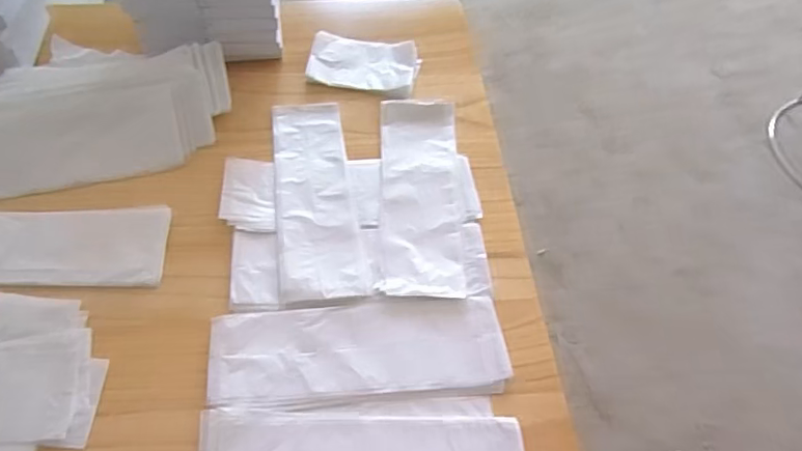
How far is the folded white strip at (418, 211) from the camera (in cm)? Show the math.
Opposite edges: (416, 101), (424, 297)
Actual size ≈ 20.9 cm
Size in pixels = √((424 - 416)² + (297 - 101)²) = 196 px
Focal length ≈ 580 px
Distance from the camera = focal length × actual size / size in pixels = 580 × 20.9 / 196 = 61.8 cm
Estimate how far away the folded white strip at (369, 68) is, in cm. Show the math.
Opposite edges: (308, 57), (419, 69)
Actual size ≈ 13.7 cm
Size in pixels = √((419 - 308)² + (69 - 57)²) = 112 px
Distance from the camera = focal length × actual size / size in pixels = 580 × 13.7 / 112 = 70.9 cm
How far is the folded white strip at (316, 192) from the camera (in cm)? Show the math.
Opposite edges: (315, 103), (328, 301)
Actual size ≈ 21.1 cm
Size in pixels = √((328 - 315)² + (301 - 103)²) = 198 px
Distance from the camera = focal length × actual size / size in pixels = 580 × 21.1 / 198 = 61.8 cm
